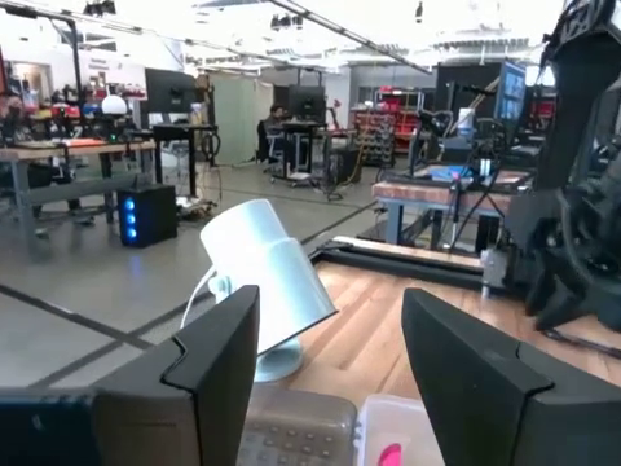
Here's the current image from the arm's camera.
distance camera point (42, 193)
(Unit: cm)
About 339.8 cm from the camera.
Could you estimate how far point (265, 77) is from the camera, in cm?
I'd say 636.1 cm.
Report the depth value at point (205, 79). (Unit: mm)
Point (205, 79) sits about 5760 mm away.
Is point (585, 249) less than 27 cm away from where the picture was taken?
no
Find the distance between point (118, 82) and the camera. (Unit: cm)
Around 531.3 cm.
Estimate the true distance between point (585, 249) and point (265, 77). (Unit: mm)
Roughly 6533 mm.
